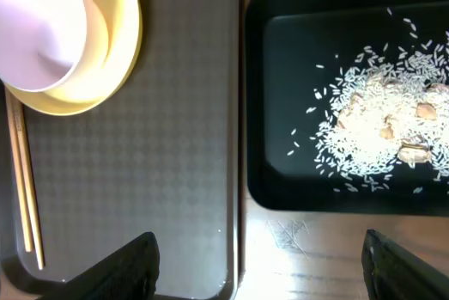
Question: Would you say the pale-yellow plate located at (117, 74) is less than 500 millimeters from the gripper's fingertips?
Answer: yes

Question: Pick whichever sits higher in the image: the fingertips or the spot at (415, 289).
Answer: the fingertips

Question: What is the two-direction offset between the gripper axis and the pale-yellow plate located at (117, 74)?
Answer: left by 147 millimeters, up by 26 millimeters

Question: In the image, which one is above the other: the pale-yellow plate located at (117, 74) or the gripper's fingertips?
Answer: the pale-yellow plate located at (117, 74)

